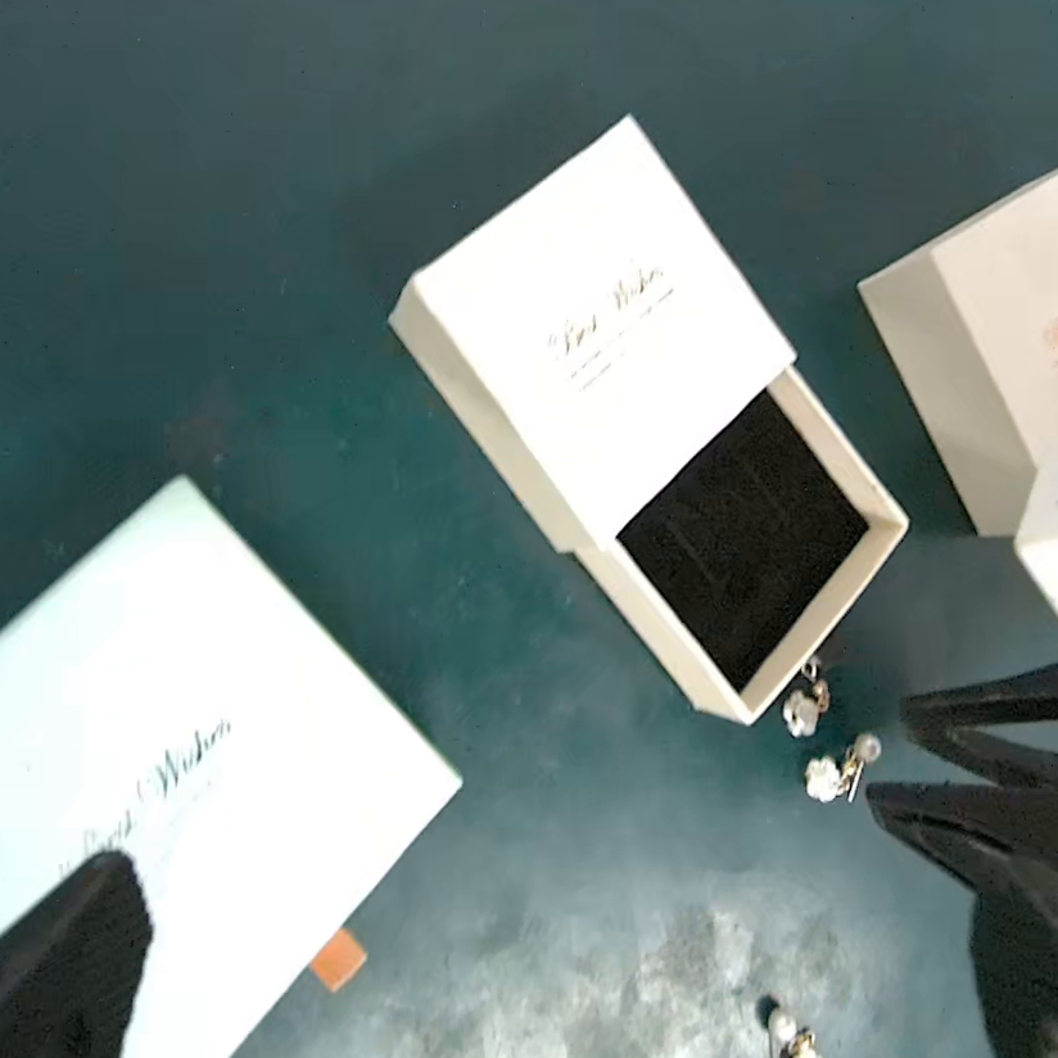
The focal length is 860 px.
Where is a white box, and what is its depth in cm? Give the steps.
Position in the image: (589, 333)
Edges: (503, 211), (821, 640)
Apparent span = sqrt((821 - 503)**2 + (640 - 211)**2) = 534 px
Physical span ~ 13.9 cm
Distance from the camera = focal length * physical span / apparent span = 860 * 13.9 / 534 = 22.4 cm
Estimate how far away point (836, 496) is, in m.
0.259
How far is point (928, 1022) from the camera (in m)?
0.263
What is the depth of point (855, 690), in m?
0.273
